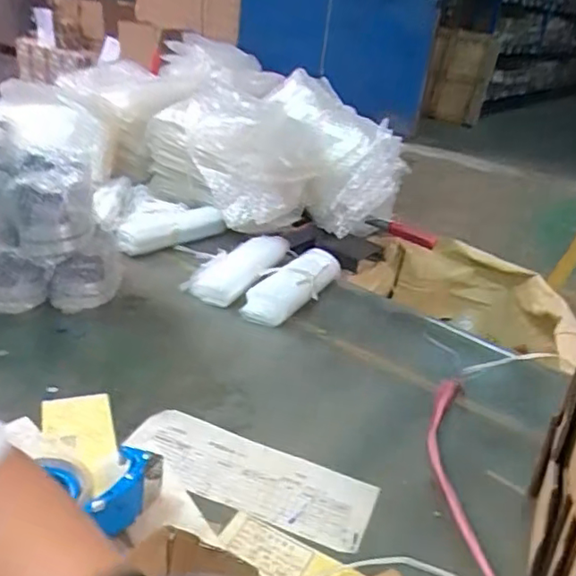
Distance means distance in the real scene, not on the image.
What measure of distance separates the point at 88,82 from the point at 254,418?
109.3 centimetres

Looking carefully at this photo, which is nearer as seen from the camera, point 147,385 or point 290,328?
point 147,385

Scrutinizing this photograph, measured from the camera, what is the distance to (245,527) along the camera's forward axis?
610 mm

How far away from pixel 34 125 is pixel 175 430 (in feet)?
3.044

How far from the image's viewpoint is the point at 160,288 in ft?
3.454

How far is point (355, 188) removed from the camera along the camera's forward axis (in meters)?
1.365

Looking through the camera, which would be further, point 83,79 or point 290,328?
point 83,79

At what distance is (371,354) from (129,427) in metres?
0.386

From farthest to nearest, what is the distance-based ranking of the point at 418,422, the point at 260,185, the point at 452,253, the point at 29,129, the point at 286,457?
1. the point at 452,253
2. the point at 29,129
3. the point at 260,185
4. the point at 418,422
5. the point at 286,457

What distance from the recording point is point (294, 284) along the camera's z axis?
997mm

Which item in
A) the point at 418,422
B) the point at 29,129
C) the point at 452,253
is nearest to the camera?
the point at 418,422

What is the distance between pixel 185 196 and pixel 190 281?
1.103ft

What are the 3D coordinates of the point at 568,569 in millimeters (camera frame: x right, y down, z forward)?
(256, 257, 536)

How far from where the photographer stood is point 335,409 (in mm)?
799

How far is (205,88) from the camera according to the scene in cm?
144.0

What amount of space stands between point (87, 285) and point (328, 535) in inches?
21.77

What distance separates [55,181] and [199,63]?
841mm

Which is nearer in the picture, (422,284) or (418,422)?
(418,422)

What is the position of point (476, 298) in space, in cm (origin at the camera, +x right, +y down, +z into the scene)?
(47.0, 2.6, 146.9)

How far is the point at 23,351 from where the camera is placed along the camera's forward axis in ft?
2.747

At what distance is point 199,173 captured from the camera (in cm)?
122.6

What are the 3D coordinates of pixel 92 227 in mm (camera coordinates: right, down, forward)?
(-320, -99, 961)

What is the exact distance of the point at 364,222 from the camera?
1407 millimetres
